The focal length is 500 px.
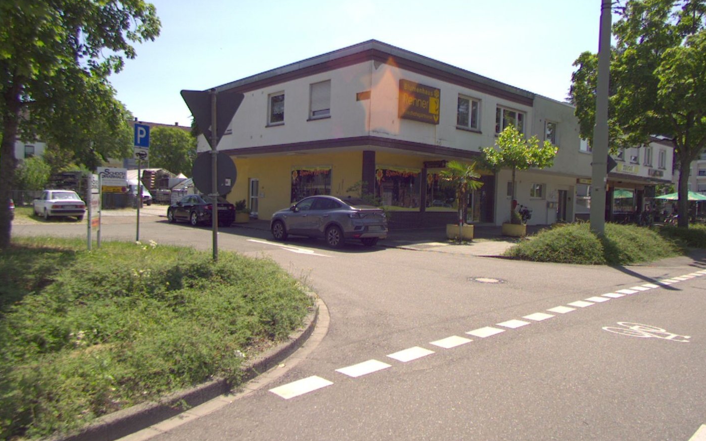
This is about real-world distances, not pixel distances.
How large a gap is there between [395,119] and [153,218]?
49.9 ft

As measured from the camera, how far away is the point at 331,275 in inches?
391

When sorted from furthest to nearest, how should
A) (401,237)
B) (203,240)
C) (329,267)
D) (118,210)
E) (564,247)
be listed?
(118,210)
(401,237)
(203,240)
(564,247)
(329,267)

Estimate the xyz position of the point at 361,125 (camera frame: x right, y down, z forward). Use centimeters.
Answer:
(28, -338, 1844)

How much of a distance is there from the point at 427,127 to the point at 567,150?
40.6ft

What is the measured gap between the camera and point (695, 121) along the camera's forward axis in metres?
22.6

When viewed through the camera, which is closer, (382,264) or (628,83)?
(382,264)

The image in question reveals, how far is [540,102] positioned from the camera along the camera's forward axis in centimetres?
2643

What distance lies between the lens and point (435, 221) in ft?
80.1

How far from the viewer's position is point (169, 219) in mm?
24222

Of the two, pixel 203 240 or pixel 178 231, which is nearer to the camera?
pixel 203 240

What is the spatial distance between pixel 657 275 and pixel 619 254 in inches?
96.5

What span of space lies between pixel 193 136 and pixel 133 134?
1564 cm

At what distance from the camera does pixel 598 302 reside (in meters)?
8.13

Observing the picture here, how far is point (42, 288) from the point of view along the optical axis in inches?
194

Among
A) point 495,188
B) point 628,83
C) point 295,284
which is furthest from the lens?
point 495,188

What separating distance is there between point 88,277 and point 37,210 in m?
22.2

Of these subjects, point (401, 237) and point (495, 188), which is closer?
point (401, 237)

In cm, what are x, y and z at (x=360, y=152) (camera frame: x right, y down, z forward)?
(31, -282, 2138)

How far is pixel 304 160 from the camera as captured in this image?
2418 cm

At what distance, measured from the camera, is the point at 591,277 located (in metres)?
11.1

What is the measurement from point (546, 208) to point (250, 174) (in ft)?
60.1

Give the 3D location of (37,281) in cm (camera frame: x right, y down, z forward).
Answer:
(-326, 61, 496)
